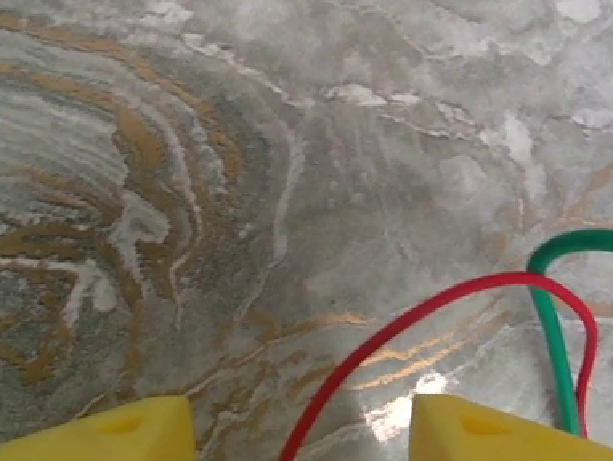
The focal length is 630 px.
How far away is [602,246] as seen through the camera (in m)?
0.122

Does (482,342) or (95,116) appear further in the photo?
(482,342)

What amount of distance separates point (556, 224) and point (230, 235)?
62 millimetres

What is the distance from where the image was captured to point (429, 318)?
0.359ft

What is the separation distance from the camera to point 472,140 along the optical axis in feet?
0.364

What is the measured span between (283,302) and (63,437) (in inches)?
1.48

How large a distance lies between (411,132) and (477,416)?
4.7 centimetres

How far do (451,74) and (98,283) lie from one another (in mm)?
68

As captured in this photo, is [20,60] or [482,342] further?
[482,342]

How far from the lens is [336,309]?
103mm

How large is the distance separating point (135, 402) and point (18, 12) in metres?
0.056

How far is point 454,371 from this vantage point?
112 mm

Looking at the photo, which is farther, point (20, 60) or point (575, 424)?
point (575, 424)

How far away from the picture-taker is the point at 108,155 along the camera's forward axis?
9.0 centimetres

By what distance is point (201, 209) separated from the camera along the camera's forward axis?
0.095 metres

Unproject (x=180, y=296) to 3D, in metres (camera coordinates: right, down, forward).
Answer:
(-0.019, 0.010, 0.094)

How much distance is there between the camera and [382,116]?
0.105m

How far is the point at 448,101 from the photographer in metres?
0.109

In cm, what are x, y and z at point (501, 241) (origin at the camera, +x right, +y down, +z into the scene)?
(3.5, 0.2, 11.4)

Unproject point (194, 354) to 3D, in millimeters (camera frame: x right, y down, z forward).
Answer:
(-17, 18, 96)
